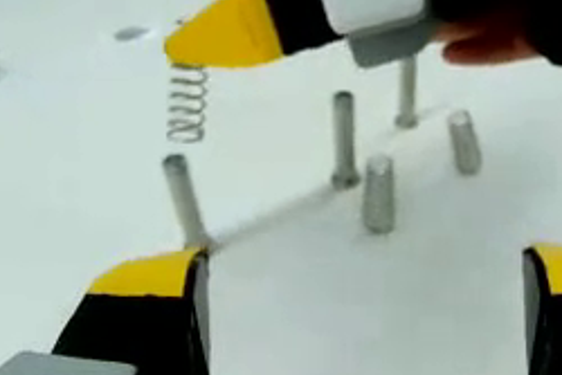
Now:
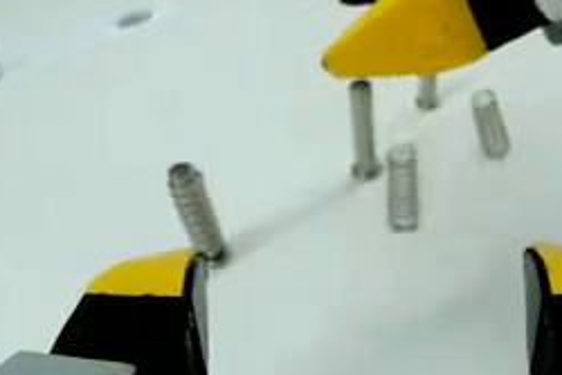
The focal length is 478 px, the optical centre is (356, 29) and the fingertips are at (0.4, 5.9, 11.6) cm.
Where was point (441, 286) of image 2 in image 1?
[415, 286]
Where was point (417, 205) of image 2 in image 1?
[394, 214]
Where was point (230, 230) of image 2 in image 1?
[211, 225]
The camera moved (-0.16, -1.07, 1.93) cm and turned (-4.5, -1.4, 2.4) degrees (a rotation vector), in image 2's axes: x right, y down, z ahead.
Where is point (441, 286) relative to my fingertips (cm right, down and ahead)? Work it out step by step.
Same point in image 1: (415, 286)
Lens distortion: significant, but it mostly cancels in the depth
With the camera's turn undone = (415, 286) rotated by (4.5, 1.4, -2.4) degrees = (434, 237)
Disparity in y = 237 − 286 = -49 px
Pixels from centre = 237 − 29 = 208 px
Depth = (focal length × move down − pixels from centre × move ahead) ÷ disparity = (478 × (-1.07) − 208 × 1.93) ÷ (-49) = (-511.46 − 401.44) ÷ (-49) = -912.9 ÷ (-49) = 18.6 cm
Right of the camera ≈ 3.7 cm
Down from the camera ≈ 11.3 cm
From the fingertips = (right, down, depth) − fingertips = (3.7, 11.3, 18.6) − (0.4, 5.9, 11.6) = (3.3, 5.4, 7.0) cm
Between the fingers? no
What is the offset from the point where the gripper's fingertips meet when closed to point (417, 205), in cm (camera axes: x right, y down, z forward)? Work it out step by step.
Same point in image 1: (394, 214)
Lens distortion: small
With the camera's turn undone = (394, 214) rotated by (4.5, 1.4, -2.4) degrees = (411, 170)
Disparity in y = 170 − 205 = -35 px
Pixels from centre = 170 − 29 = 141 px
Depth = (focal length × move down − pixels from centre × move ahead) ÷ disparity = (478 × (-1.07) − 141 × 1.93) ÷ (-35) = (-511.46 − 272.13) ÷ (-35) = -783.59 ÷ (-35) = 22.4 cm
Right of the camera ≈ 3.0 cm
Down from the camera ≈ 8.7 cm
From the fingertips = (right, down, depth) − fingertips = (3.0, 8.7, 22.4) − (0.4, 5.9, 11.6) = (2.6, 2.8, 10.8) cm
Between the fingers? no
